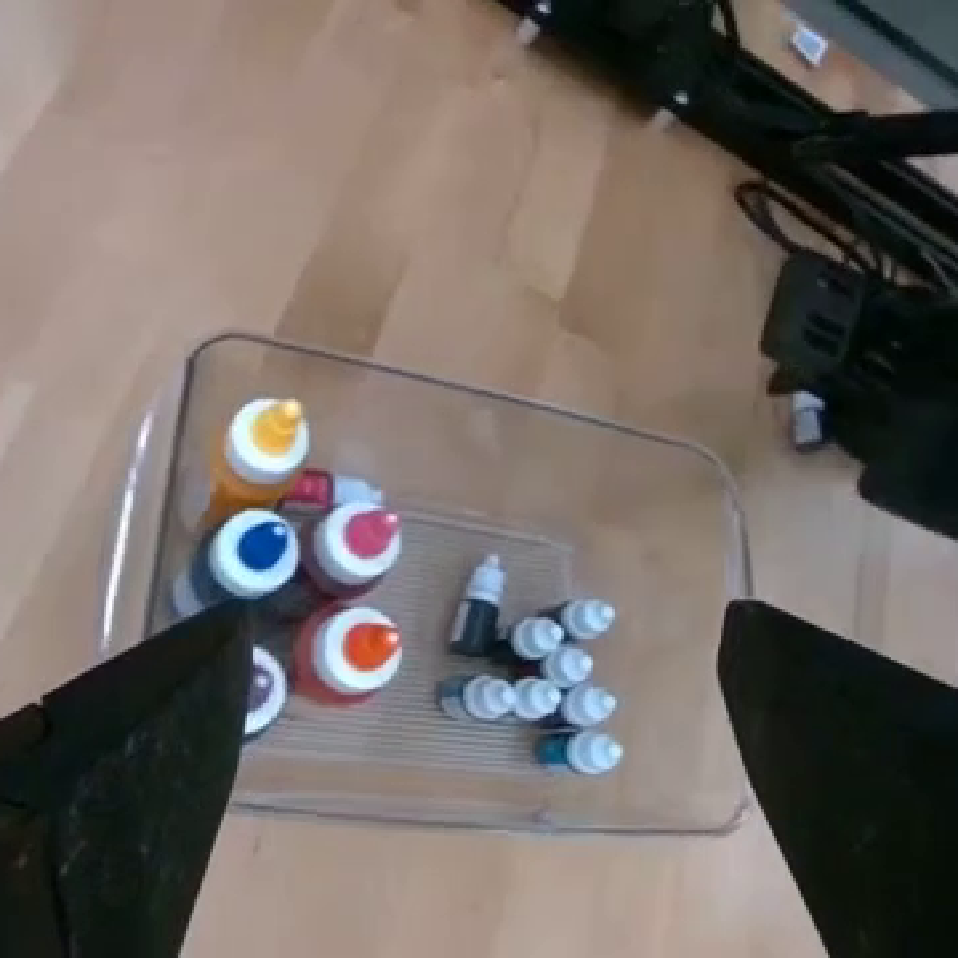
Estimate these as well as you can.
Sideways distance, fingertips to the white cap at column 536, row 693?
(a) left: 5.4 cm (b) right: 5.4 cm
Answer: b
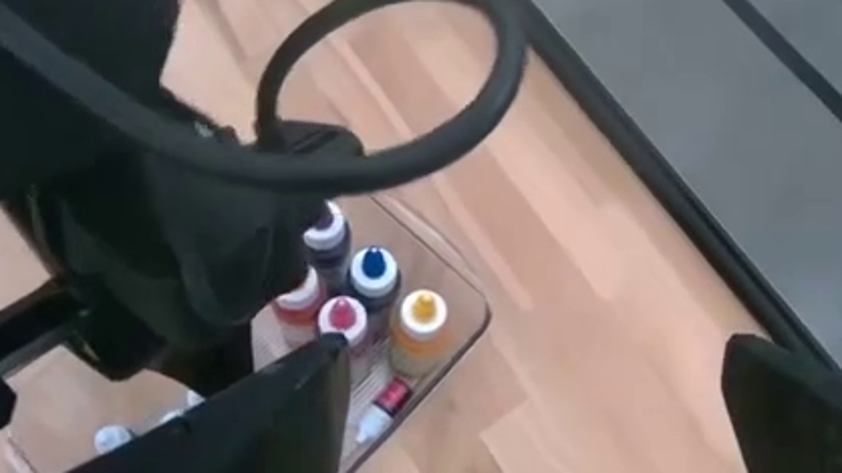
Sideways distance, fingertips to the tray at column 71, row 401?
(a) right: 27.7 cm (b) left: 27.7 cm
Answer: b
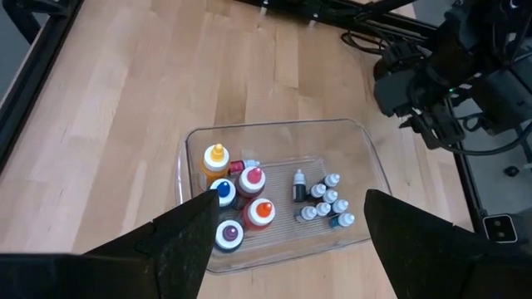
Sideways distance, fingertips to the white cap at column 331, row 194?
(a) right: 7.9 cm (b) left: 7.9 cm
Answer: a
